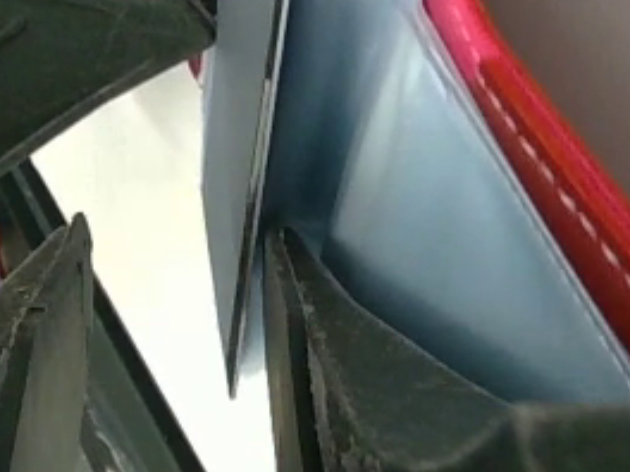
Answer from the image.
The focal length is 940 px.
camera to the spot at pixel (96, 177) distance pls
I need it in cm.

33.6 cm

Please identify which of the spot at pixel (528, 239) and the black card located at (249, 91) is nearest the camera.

the spot at pixel (528, 239)

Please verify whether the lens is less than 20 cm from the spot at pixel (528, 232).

yep

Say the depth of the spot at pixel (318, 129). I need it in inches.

5.0 in

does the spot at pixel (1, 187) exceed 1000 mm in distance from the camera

nope

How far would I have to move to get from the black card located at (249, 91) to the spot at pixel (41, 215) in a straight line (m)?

0.324 m

